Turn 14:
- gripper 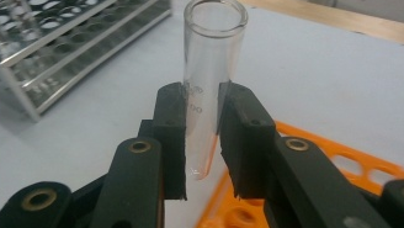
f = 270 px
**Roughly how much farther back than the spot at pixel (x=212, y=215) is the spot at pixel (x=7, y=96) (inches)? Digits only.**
3.5

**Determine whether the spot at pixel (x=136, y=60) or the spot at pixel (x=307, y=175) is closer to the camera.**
spot at pixel (x=307, y=175)

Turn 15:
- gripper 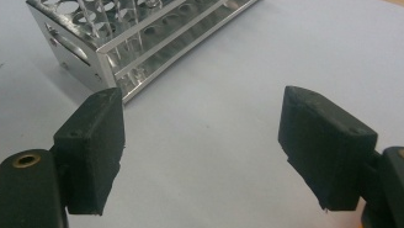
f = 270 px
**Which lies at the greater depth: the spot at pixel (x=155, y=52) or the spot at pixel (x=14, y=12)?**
spot at pixel (x=14, y=12)

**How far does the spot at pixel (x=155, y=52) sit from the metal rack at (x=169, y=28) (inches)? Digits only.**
1.0

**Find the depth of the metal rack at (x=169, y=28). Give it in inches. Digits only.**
9.3

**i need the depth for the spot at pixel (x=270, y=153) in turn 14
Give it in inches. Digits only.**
3.1

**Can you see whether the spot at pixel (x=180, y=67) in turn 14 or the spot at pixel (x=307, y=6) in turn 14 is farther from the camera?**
spot at pixel (x=307, y=6) in turn 14

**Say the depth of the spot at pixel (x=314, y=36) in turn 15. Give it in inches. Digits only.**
11.9

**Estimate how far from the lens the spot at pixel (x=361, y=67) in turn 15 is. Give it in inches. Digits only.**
10.8

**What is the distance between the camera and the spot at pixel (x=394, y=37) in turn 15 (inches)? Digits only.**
11.9

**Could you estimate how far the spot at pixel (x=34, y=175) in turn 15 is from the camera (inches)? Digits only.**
2.4

